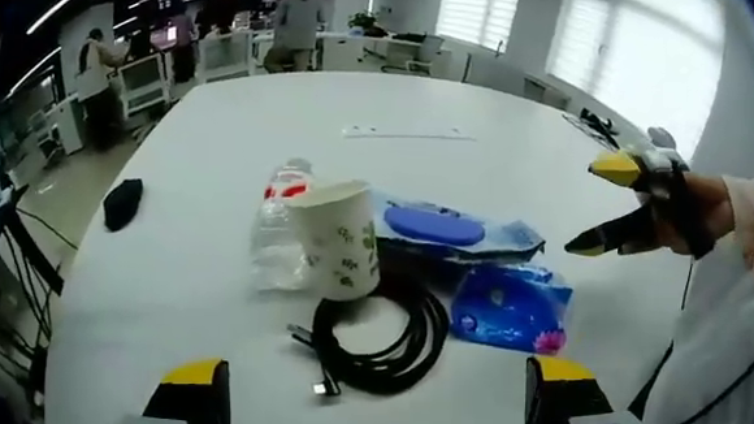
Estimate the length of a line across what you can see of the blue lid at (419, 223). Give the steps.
Physical size ~ 10.4 cm
Opposite edges: (384, 219), (483, 233)
Size in pixels = sqrt((483 - 384)**2 + (233 - 219)**2) = 100 px
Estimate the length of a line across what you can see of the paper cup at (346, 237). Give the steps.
Physical size ~ 5.5 cm
Opposite edges: (300, 244), (375, 234)
Size in pixels = sqrt((375 - 300)**2 + (244 - 234)**2) = 76 px
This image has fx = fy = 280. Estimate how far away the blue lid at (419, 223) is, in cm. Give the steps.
Distance = focal length * physical size / size in pixels = 280 * 10.4 / 100 = 29.1 cm
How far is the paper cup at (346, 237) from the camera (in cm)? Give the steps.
Distance = focal length * physical size / size in pixels = 280 * 5.5 / 76 = 20.3 cm
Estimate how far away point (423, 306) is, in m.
0.239
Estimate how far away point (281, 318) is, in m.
0.221
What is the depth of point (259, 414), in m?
0.161
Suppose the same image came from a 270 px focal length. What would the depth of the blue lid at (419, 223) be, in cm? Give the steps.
Distance = focal length * physical size / size in pixels = 270 * 10.4 / 100 = 28.1 cm
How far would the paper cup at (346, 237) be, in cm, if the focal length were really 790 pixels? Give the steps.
Distance = focal length * physical size / size in pixels = 790 * 5.5 / 76 = 57.2 cm
